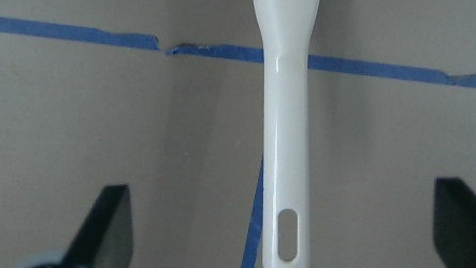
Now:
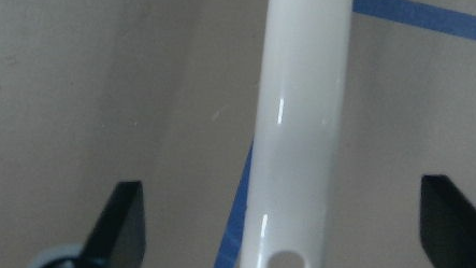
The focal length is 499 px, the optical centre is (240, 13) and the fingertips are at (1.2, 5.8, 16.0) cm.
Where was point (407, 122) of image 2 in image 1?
[359, 134]
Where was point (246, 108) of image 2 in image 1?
[256, 136]
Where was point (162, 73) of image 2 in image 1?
[202, 121]
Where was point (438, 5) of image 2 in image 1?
[367, 60]
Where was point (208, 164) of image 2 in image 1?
[235, 175]
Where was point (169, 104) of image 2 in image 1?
[207, 140]
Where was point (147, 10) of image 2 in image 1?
[190, 83]
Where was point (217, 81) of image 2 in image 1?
[236, 121]
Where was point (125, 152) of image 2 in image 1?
[181, 173]
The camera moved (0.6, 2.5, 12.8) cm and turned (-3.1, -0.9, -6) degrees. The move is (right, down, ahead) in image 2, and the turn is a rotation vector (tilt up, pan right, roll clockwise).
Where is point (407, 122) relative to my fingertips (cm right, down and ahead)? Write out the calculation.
Match in image 1: (359, 134)
Lens distortion: small
With the camera's turn undone = (359, 134) rotated by (3.1, 0.9, 6) degrees = (354, 118)
Parallax in x = 354 − 407 = -53 px
Pixels from centre = 354 − 240 = 114 px
Depth = (focal length × move right − pixels from centre × move ahead) / parallax = (499 × 0.6 − 114 × 12.8) / (-53) = (299.4 − 1459.2) / (-53) = -1159.8 / (-53) = 21.9 cm
Right of the camera = (x − centre x) × depth / focal length = (407 − 240) × 21.9 / 499 = 7.3 cm
Down from the camera = (y − centre y) × depth / focal length = (122 − 13) × 21.9 / 499 = 4.8 cm
From the fingertips = (right, down, depth) − fingertips = (7.3, 4.8, 21.9) − (1.2, 5.8, 16.0) = (6.1, -1.0, 5.9) cm
If I closed now, would that point be between the fingertips? no
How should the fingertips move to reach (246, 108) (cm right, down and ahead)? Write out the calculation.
Match in image 1: (256, 136)
Lens distortion: small
With the camera's turn undone = (256, 136) rotated by (3.1, 0.9, 6) degrees = (252, 109)
Parallax in x = 252 − 246 = 6 px, too small to triangulate
Estimated depth ≈ 21.4 cm
Right of the camera = (x − centre x) × depth / focal length = (246 − 240) × 21.4 / 499 = 0.3 cm
Down from the camera = (y − centre y) × depth / focal length = (108 − 13) × 21.4 / 499 = 4.1 cm
From the fingertips = (right, down, depth) − fingertips = (0.3, 4.1, 21.4) − (1.2, 5.8, 16.0) = (-0.9, -1.7, 5.4) cm
If I closed now, would that point be between the fingertips? no
